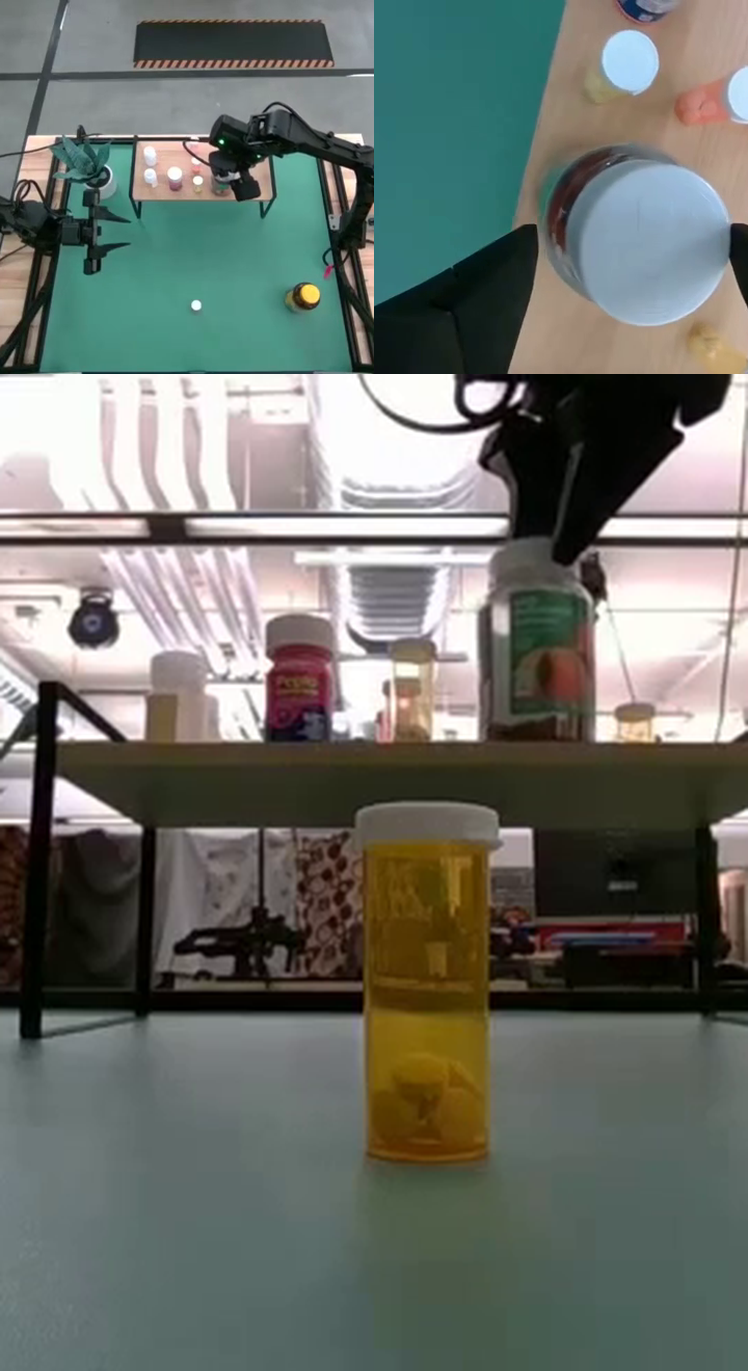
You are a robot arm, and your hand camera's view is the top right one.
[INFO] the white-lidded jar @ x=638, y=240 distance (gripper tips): 1.7cm
